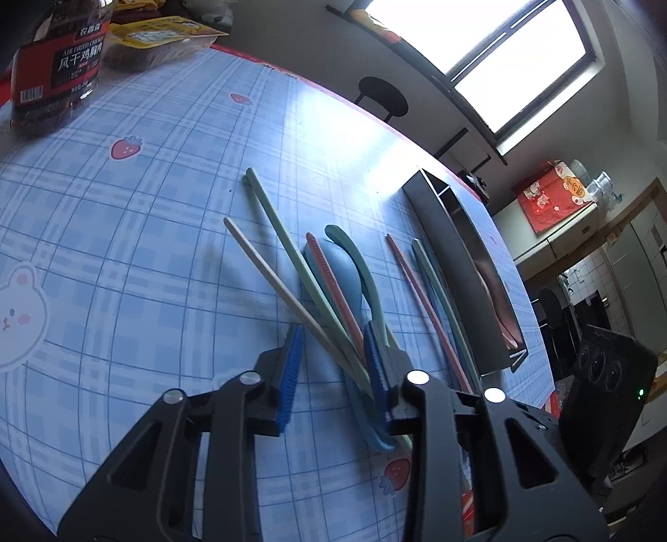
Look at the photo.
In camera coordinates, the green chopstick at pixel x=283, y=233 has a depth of 157 millimeters.
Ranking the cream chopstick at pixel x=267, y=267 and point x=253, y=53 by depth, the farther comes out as point x=253, y=53.
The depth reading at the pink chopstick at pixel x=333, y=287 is 148 millimeters.
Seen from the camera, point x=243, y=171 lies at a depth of 181 millimeters.
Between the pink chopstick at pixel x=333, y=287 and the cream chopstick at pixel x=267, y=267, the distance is 40 millimeters.
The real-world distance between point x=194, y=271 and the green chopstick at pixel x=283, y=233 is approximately 60 millimeters.
